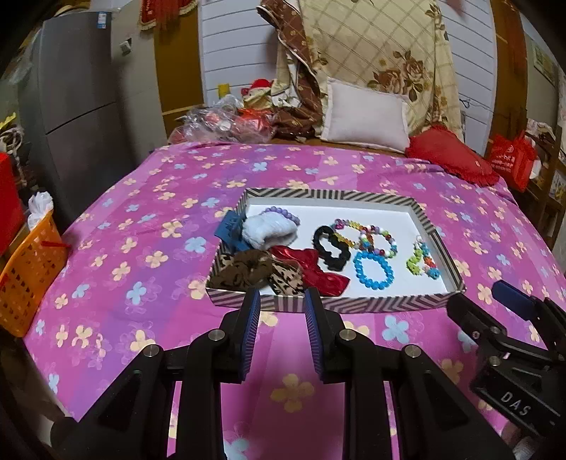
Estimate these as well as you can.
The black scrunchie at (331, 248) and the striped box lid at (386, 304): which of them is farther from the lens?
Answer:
The black scrunchie.
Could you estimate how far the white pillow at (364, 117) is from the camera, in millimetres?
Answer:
802 millimetres.
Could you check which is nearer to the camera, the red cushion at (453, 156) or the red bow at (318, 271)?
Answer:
The red bow.
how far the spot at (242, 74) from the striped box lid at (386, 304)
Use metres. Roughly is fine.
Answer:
1.24 metres.
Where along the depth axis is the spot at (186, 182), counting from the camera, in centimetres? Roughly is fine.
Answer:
52 centimetres.
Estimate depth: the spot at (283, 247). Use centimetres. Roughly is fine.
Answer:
28 centimetres.
